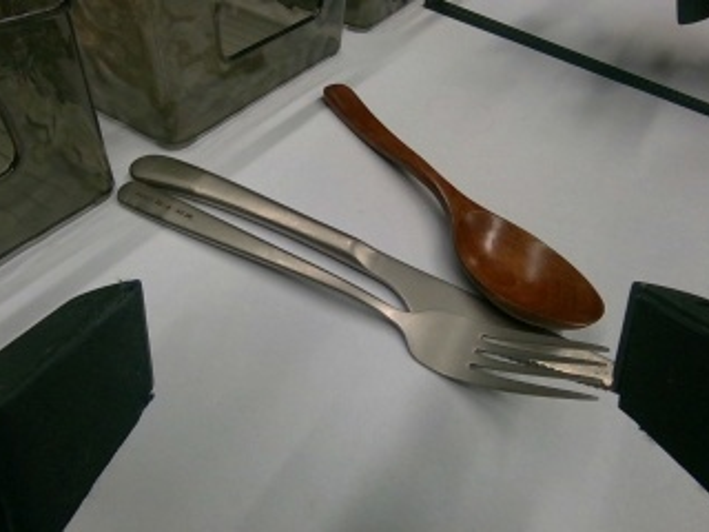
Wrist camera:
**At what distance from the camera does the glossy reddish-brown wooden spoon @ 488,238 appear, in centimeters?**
It's roughly 19.5 centimeters from the lens.

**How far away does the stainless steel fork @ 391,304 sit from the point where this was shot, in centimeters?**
I'd estimate 18.4 centimeters.

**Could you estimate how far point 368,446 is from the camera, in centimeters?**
Approximately 14.7 centimeters.

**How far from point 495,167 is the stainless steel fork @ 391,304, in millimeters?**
The distance is about 111 millimeters.

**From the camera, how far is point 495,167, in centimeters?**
That's 25.1 centimeters.

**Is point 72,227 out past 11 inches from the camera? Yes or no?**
No

